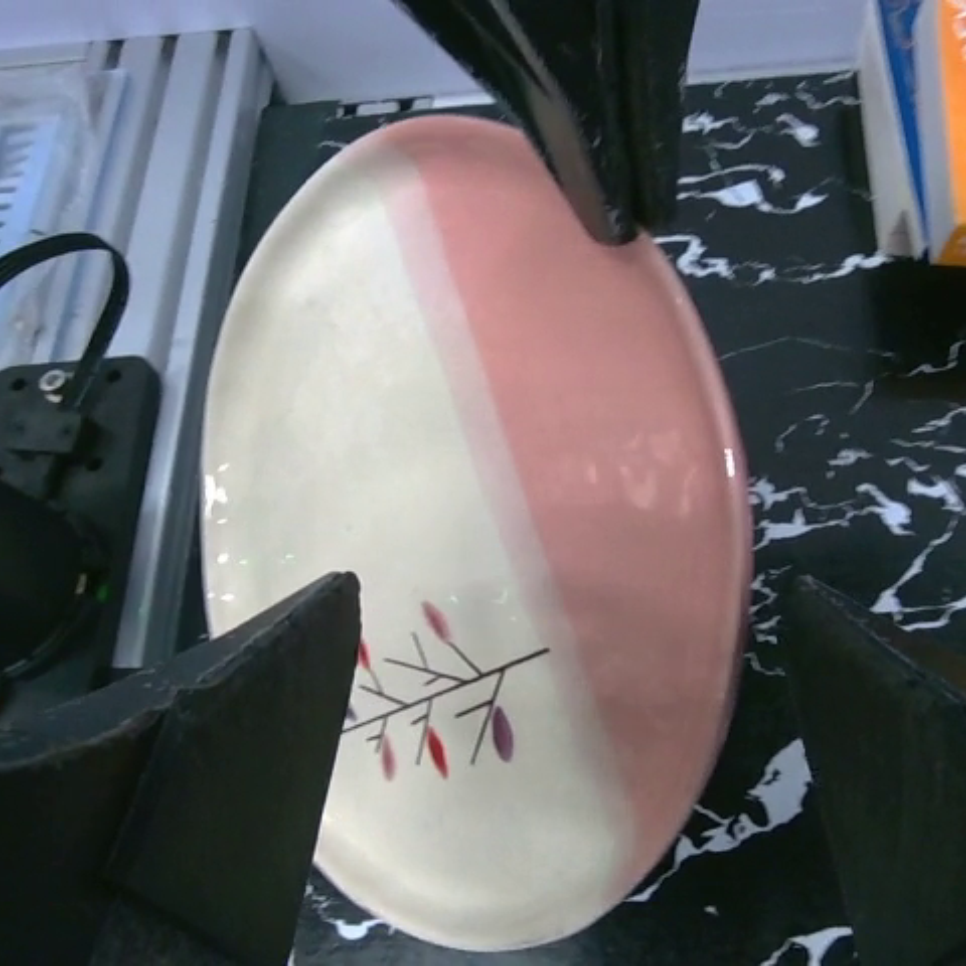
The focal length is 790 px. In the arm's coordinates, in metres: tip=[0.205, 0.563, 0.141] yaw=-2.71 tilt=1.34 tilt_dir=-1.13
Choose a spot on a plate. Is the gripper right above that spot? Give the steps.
Plate: at (467, 403)
Where the gripper would land: (587, 722)
Gap right in the picture ≈ -0.023 m
Gap up in the picture ≈ 0.051 m
Picture right, in the arm's axes = (cos(yaw), sin(yaw)) = (cos(-2.71), sin(-2.71)) = (-0.908, -0.418)
Picture up, in the arm's axes = (-sin(yaw), cos(yaw)) = (0.418, -0.908)
Move = gap right × picture right + gap up × picture up = -0.023 × (-0.908, -0.418) + 0.051 × (0.418, -0.908) = (0.042, -0.037) m
Target = tip + move = (0.205, 0.563) + (0.042, -0.037) = (0.247, 0.526) m
Length of the move = √(0.042² + (-0.037)²) = 0.056 m
Lined up (within 0.02 m)? 0.056 ≥ 0.02, so no
